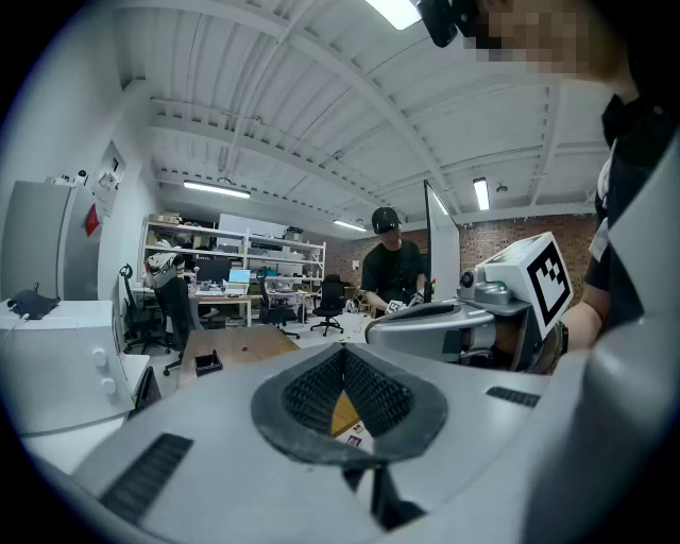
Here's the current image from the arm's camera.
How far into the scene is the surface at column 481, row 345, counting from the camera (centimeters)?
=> 10.1 centimeters
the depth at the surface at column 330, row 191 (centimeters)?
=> 335.4 centimeters
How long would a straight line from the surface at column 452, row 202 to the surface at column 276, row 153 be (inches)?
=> 134.7 inches
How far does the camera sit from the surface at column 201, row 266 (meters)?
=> 2.166 meters
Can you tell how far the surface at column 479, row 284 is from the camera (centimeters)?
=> 13.4 centimeters
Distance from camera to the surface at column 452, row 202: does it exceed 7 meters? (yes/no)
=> no
